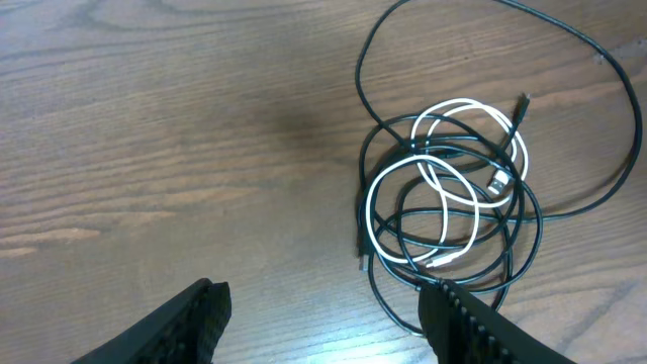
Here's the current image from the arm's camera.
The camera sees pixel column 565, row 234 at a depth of 317 millimetres.
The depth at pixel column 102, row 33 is 371 millimetres.
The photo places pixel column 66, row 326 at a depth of 300 millimetres.
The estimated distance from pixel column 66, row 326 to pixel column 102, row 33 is 311 millimetres.
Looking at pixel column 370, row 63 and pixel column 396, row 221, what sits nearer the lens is pixel column 396, row 221.
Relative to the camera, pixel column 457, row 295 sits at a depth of 78 millimetres.
